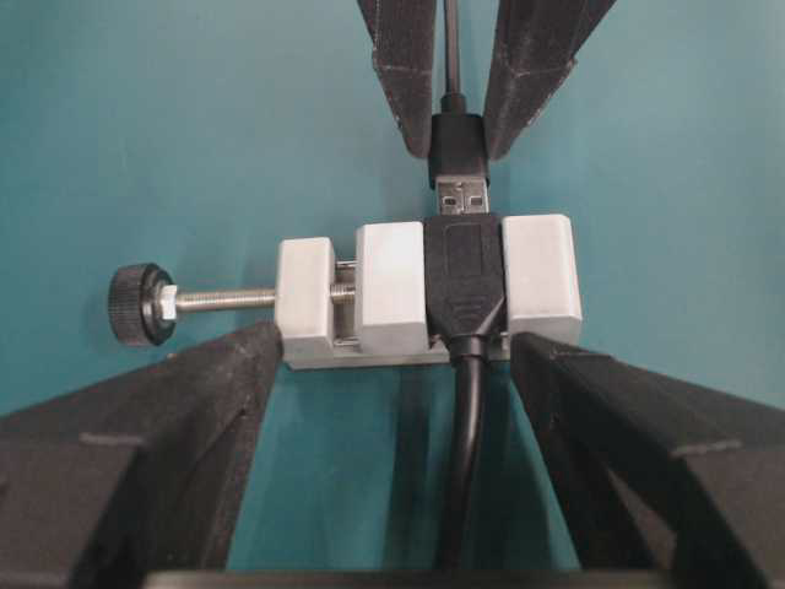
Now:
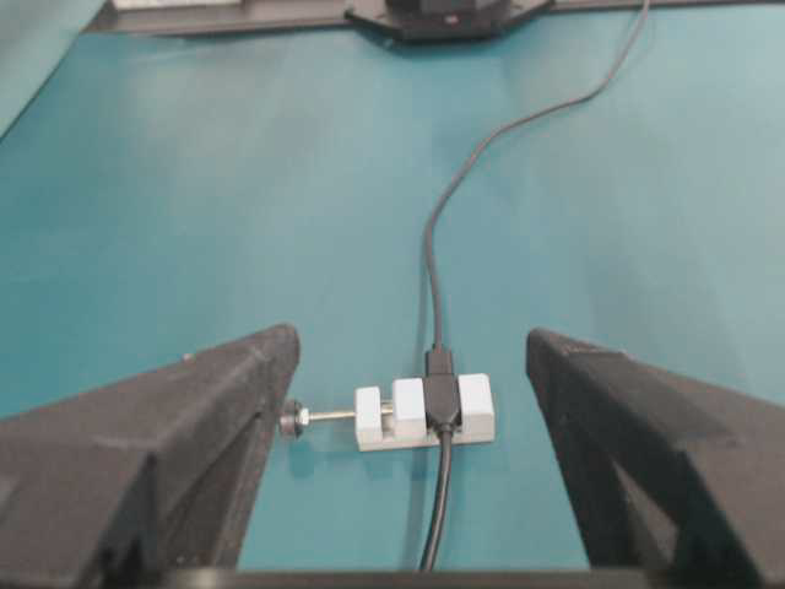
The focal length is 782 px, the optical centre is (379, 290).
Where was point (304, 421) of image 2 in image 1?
[168, 313]
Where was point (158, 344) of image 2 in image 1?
out of view
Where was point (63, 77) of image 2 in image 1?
out of view
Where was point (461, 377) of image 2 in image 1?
[510, 220]
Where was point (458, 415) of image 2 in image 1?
[498, 315]
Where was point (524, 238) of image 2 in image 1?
out of view
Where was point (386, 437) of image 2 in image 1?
[344, 349]
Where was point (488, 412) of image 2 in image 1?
[567, 312]
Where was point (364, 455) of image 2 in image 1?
[300, 377]
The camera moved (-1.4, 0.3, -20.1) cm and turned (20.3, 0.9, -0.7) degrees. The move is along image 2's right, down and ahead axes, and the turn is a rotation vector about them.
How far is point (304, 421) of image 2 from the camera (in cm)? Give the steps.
Same point in image 1: (168, 313)
Lens distortion: small
Corrected for the turn = (168, 313) rotated by (-20.3, -0.9, 0.7) degrees = (136, 604)
Shift in y = 604 - 421 = 183 px
Pixels from centre = 604 - 290 = 314 px
Depth = (focal length * move down - pixels from centre * move ahead) / shift = (782 * 0.3 - 314 * (-20.1)) / 183 = (234.6 - (-6311.4)) / 183 = 6546 / 183 = 35.8 cm
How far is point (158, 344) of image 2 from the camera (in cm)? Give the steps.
Same point in image 1: out of view, so can't triangulate
Depth ~ 43.1 cm
